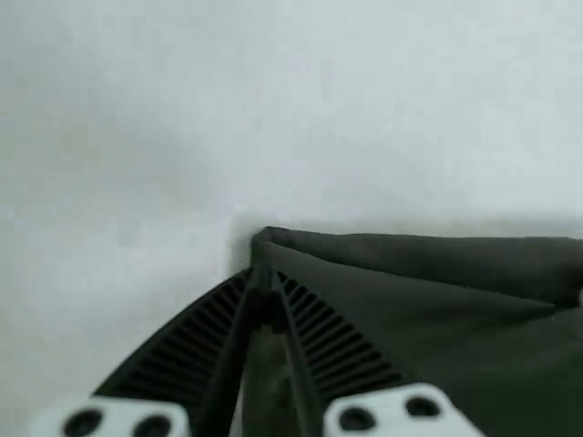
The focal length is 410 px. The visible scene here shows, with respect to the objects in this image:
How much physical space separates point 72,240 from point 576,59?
211 millimetres

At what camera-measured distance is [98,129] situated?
15.5cm

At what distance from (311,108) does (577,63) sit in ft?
0.35

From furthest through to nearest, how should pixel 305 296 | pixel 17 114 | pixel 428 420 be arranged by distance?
pixel 17 114, pixel 305 296, pixel 428 420

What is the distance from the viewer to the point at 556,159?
0.17 metres

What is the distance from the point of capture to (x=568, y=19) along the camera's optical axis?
158mm

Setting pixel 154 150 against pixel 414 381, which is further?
pixel 154 150

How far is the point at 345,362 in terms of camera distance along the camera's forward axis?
8.8 cm

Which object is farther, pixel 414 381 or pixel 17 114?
pixel 17 114

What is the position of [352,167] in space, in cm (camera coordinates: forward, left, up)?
(16.5, -2.5, 2.0)

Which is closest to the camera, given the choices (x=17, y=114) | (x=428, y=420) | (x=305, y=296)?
(x=428, y=420)

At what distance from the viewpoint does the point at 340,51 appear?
15.5 centimetres

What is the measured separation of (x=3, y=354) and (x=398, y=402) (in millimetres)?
173

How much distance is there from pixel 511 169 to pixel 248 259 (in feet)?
0.37

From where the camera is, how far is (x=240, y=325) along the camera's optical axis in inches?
4.18

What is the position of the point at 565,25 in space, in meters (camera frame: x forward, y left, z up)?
(0.158, -0.106, 0.075)

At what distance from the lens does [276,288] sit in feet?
0.39

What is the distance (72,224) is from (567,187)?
7.95 inches

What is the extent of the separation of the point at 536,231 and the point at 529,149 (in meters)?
0.04

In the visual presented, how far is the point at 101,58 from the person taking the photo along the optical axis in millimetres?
150

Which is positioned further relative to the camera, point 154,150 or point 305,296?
point 154,150

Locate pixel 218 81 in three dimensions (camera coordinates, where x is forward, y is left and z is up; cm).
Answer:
(15.4, 2.8, 5.1)

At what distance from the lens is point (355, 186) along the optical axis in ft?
0.55
